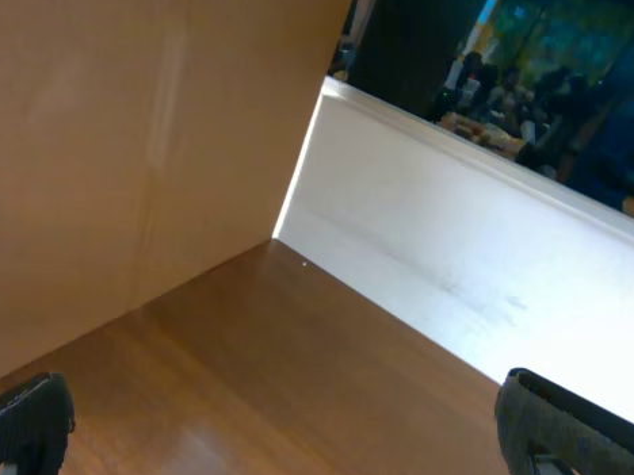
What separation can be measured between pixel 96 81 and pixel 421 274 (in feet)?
2.273

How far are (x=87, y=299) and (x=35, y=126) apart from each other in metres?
0.281

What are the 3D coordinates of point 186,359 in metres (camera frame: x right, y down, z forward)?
(-0.203, 0.189, 0.669)

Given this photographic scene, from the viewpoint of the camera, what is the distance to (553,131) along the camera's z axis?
2039mm

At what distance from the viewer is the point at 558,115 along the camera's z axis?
79.12 inches

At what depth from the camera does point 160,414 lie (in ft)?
1.896

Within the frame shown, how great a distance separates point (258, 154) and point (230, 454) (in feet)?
1.635

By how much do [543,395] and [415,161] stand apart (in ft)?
2.664

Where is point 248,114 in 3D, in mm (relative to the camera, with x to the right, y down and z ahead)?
(-113, -202, 716)

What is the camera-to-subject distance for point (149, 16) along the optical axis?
45.9 cm

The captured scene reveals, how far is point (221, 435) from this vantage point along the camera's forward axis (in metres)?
0.589

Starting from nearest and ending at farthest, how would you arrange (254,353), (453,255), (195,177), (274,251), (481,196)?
(195,177), (254,353), (481,196), (453,255), (274,251)

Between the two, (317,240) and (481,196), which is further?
(317,240)

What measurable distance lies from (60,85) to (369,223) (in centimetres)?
65.3

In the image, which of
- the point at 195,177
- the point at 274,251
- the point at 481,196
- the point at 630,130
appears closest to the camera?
the point at 195,177

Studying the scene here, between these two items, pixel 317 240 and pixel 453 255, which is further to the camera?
pixel 317 240

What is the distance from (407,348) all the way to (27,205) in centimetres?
70.6

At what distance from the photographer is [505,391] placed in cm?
9.5

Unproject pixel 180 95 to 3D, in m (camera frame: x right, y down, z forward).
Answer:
(-0.177, -0.185, 0.561)

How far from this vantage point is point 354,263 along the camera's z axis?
3.248ft

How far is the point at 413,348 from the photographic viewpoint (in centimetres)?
89.8

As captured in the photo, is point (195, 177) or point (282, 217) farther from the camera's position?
point (282, 217)

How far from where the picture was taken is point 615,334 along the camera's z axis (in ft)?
2.551
